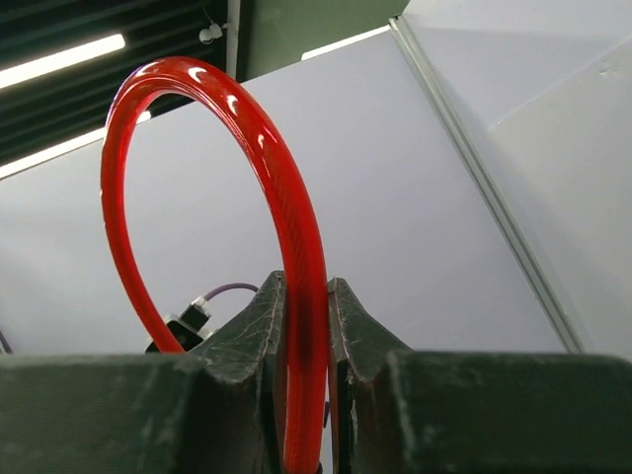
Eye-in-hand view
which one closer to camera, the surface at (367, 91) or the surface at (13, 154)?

the surface at (367, 91)

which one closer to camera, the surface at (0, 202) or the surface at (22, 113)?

the surface at (0, 202)

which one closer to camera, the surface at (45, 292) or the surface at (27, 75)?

the surface at (45, 292)

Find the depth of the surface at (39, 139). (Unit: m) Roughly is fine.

2.9 m

